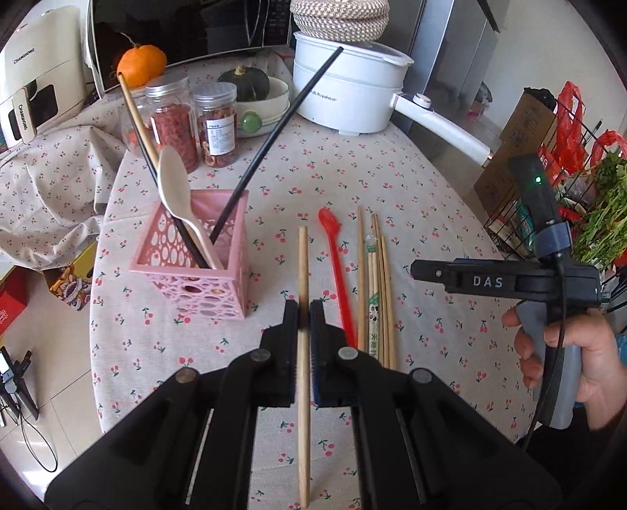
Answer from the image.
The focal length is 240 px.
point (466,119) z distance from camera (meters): 1.754
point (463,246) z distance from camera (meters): 0.307
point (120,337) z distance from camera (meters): 0.184
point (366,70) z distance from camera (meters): 0.303
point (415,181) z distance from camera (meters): 0.379
